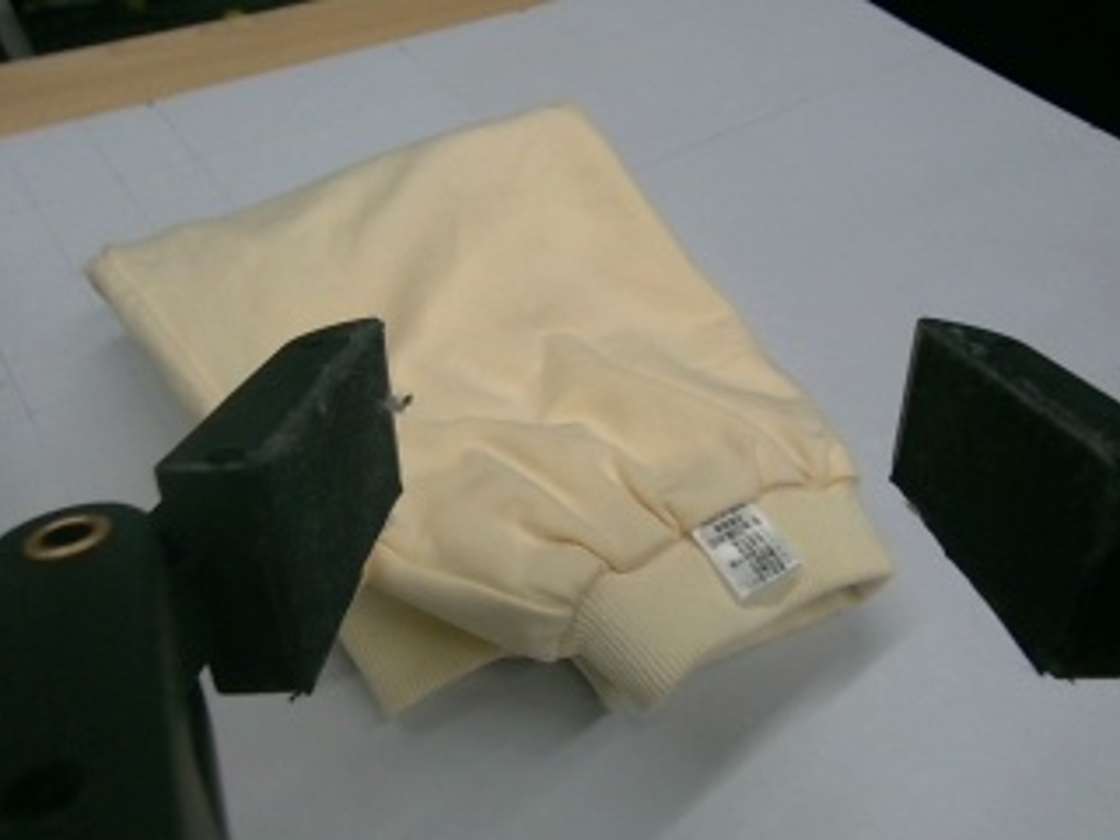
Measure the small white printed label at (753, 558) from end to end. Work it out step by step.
Physical size ≈ 2.3 cm
Edge pixels: (722, 514), (779, 594)
Size in pixels = √((779 − 722)² + (594 − 514)²) = 98 px
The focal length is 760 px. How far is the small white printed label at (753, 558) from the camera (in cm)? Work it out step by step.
Depth = focal length × physical size / size in pixels = 760 × 2.3 / 98 = 17.8 cm
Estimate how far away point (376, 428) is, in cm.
9.8
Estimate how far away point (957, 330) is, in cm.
9.9
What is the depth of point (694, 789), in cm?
18.2
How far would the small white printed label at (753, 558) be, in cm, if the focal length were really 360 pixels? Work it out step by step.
Depth = focal length × physical size / size in pixels = 360 × 2.3 / 98 = 8.4 cm
